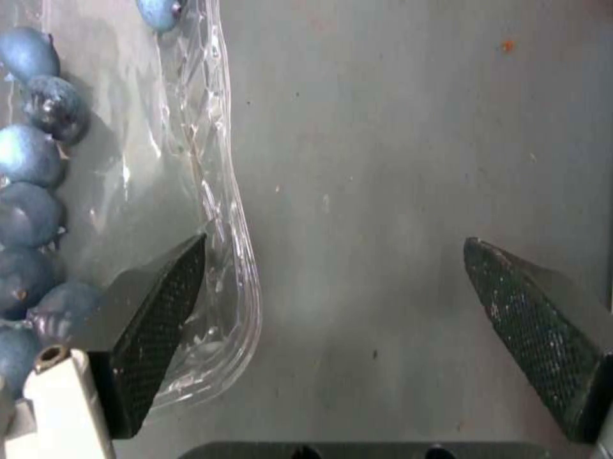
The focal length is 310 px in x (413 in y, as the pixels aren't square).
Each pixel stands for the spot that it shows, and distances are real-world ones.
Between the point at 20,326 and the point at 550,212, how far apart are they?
0.221 metres

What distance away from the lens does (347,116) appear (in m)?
0.151

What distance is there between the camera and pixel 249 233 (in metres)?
0.132

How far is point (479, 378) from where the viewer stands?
12.2 centimetres

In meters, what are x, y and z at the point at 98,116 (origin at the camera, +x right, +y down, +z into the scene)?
(-0.097, -0.040, 0.143)

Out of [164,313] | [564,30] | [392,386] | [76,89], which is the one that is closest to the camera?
[164,313]

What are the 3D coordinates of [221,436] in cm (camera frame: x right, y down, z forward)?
(-3.2, 5.7, 11.3)

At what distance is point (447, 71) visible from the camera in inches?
6.36

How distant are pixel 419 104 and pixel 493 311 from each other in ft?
0.281

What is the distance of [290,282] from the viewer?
12.8cm

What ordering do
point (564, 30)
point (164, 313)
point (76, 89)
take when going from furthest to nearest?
point (564, 30), point (76, 89), point (164, 313)

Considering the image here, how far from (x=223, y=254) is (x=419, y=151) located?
3.81 inches

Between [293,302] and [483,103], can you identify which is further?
[483,103]

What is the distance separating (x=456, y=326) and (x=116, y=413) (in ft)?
0.390

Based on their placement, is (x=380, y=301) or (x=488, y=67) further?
(x=488, y=67)

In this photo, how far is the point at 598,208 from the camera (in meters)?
0.146

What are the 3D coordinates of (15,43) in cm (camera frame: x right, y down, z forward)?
(-11.8, -5.7, 12.5)

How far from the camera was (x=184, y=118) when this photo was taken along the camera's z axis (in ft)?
0.477

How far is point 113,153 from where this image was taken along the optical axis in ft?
0.454

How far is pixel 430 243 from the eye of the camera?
0.136m

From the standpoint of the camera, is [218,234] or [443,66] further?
[443,66]

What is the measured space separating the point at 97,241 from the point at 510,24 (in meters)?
0.226

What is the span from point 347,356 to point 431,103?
103mm
